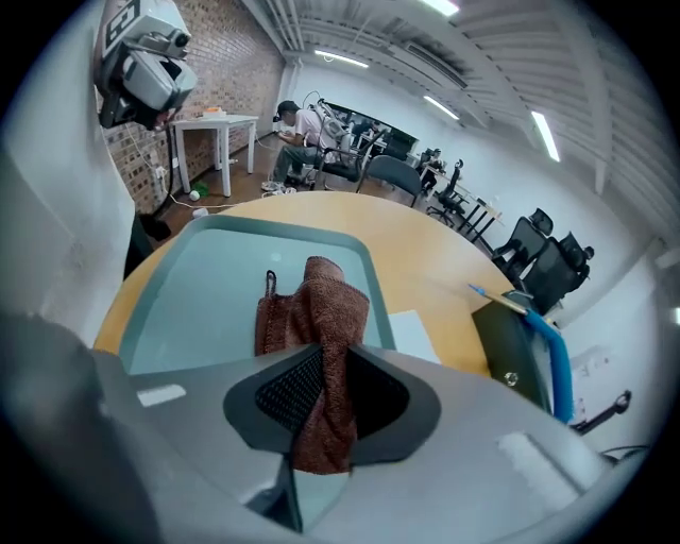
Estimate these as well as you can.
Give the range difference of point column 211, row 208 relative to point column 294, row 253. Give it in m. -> About 1.0m.
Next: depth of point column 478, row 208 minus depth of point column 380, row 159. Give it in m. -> Close to 1.6m.
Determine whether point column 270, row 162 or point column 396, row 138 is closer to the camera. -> Point column 270, row 162 is closest.
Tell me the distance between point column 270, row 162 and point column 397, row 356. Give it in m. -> About 3.0m.
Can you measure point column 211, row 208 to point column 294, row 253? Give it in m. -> 1.6m
